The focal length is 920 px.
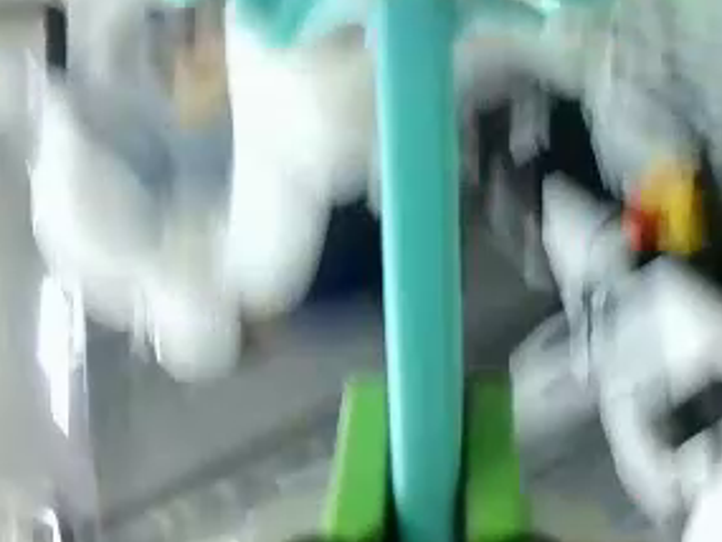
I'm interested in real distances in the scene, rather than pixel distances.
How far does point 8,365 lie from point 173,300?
11.735ft

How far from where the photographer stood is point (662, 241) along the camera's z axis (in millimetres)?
964

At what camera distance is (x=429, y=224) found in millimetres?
111

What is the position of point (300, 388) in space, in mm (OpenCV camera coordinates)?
(-295, 572, 4399)

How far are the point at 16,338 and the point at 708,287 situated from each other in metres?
4.206

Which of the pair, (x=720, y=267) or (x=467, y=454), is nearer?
(x=467, y=454)

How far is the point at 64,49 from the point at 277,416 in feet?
11.518

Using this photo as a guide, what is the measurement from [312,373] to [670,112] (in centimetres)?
364.4

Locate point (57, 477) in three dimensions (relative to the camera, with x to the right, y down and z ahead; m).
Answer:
(-1.423, 0.984, 4.071)

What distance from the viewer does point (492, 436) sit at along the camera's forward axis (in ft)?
0.398

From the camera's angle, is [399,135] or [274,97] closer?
[399,135]

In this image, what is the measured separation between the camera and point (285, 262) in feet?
3.380

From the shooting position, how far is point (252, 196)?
967 mm

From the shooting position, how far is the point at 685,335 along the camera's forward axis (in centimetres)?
92.4

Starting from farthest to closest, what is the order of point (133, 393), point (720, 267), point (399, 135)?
1. point (133, 393)
2. point (720, 267)
3. point (399, 135)

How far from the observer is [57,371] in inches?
187.02

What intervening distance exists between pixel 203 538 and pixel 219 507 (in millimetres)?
160

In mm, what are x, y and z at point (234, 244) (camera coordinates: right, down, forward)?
(-143, -29, 1024)

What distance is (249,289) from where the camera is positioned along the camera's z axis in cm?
106.1

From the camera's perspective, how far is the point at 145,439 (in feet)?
14.411

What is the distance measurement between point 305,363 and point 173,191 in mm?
3521

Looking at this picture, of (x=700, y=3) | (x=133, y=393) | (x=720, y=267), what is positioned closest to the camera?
(x=700, y=3)

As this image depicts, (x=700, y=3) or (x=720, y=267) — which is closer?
(x=700, y=3)
